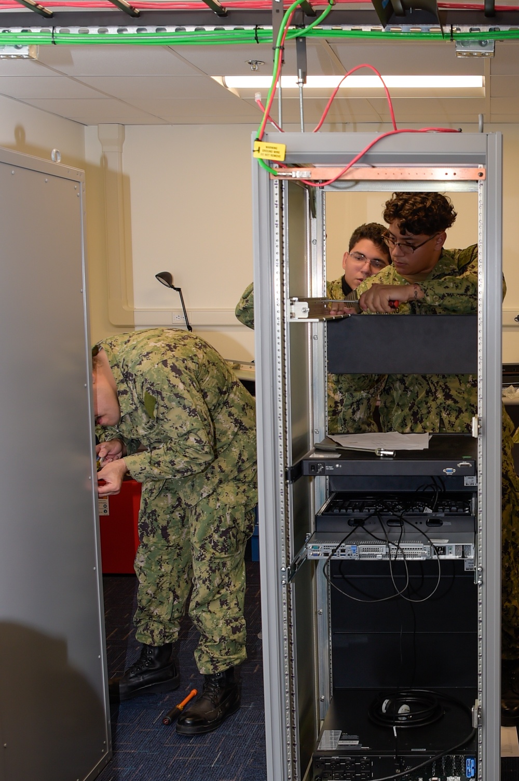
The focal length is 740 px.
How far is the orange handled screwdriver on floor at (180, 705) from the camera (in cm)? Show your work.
Opposite edges: (162, 724), (197, 691)
Actual size ≈ 15.9 cm
Size in the image = sqrt((197 - 162)^2 + (724 - 691)^2) = 48 px
Distance from the camera = focal length * actual size / size in the image = 740 * 15.9 / 48 = 245.1 cm
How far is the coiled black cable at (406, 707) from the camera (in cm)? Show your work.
Opposite edges: (368, 713), (443, 709)
Actual size ≈ 20.5 cm
Size in the image = sqrt((443 - 368)^2 + (713 - 709)^2) = 75 px
Distance from the camera = focal length * actual size / size in the image = 740 * 20.5 / 75 = 202.3 cm
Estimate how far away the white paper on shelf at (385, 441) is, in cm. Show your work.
Opposite edges: (333, 441), (431, 437)
Actual size ≈ 25.4 cm
Size in the image = sqrt((431 - 333)^2 + (441 - 437)^2) = 98 px
Distance from the camera = focal length * actual size / size in the image = 740 * 25.4 / 98 = 191.8 cm
